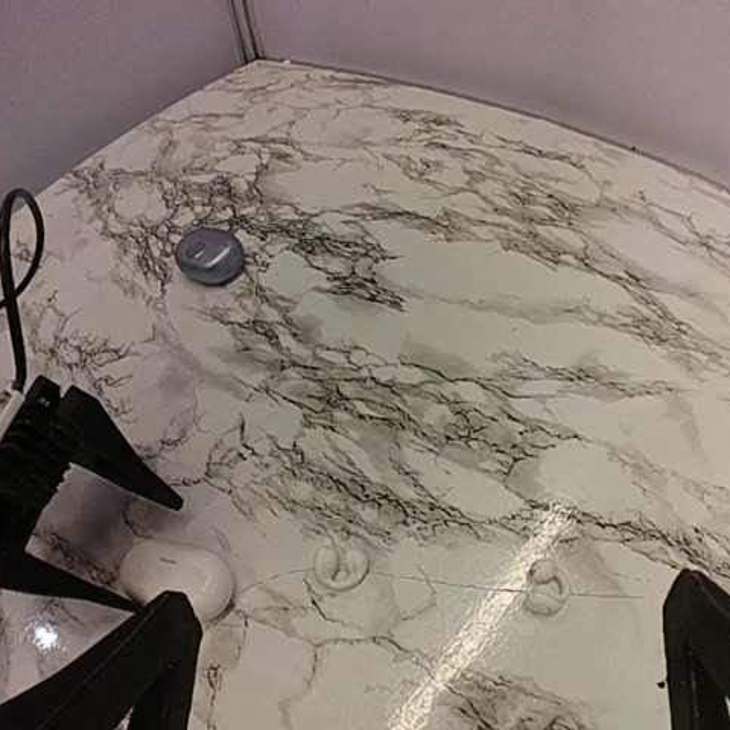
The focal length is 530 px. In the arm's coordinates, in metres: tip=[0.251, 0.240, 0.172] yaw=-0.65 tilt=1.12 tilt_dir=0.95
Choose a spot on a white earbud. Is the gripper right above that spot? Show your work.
White earbud: at (341, 571)
Where the gripper would land: (436, 678)
Error right in the image ≈ -0.048 m
Error up in the image ≈ 0.058 m
Image right, in the arm's axes = (cos(yaw), sin(yaw)) = (cos(-0.65), sin(-0.65)) = (0.796, -0.605)
Image up, in the arm's axes = (-sin(yaw), cos(yaw)) = (0.605, 0.796)
Move = error right × image right + error up × image up = -0.048 × (0.796, -0.605) + 0.058 × (0.605, 0.796) = (-0.003, 0.075) m
New position = tip + move = (0.251, 0.240) + (-0.003, 0.075) = (0.248, 0.315) m
Distance to move = √((-0.003)² + 0.075²) = 0.075 m
Lined up (within 0.02 m)? 0.075 ≥ 0.02, so no
